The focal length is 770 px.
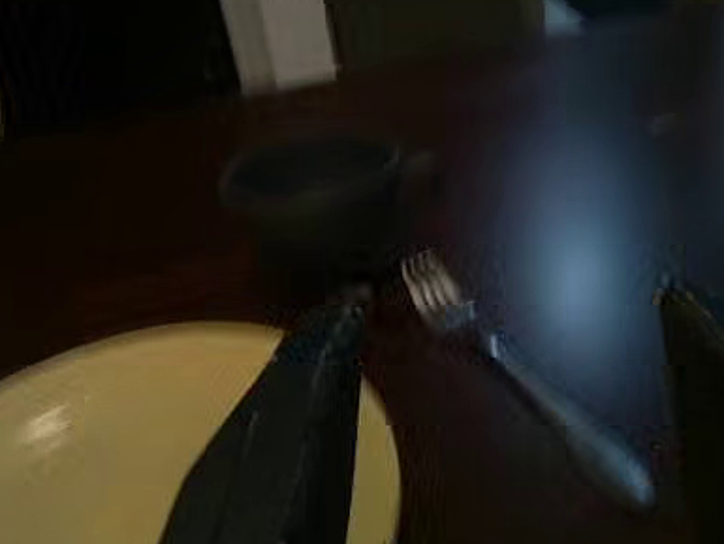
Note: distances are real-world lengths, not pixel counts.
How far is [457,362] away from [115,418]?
0.487ft

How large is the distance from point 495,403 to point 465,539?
0.064 metres

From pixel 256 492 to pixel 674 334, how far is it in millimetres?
59

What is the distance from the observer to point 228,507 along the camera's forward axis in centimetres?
7.4

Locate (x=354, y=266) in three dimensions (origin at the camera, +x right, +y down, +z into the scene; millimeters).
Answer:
(-3, -4, 399)

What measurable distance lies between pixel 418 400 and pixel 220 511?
0.258 meters

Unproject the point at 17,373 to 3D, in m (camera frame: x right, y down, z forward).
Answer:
(-0.156, 0.046, 0.374)

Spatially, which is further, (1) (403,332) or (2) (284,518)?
(1) (403,332)

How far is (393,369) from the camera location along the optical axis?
1.132 ft

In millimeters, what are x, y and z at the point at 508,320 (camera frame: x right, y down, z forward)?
(70, 23, 359)

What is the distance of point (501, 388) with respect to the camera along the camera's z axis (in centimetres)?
32.5

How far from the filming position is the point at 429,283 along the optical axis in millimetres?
393

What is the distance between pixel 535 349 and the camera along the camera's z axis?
34.0 centimetres

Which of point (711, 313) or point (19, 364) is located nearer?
point (711, 313)

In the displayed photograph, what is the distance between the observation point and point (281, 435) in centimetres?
8.0

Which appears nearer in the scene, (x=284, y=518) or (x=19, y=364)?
(x=284, y=518)

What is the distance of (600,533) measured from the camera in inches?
10.16

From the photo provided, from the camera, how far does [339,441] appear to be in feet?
0.294

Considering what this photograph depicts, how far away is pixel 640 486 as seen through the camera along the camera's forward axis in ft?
0.886

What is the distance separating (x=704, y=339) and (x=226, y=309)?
0.329 m

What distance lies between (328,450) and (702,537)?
0.045m
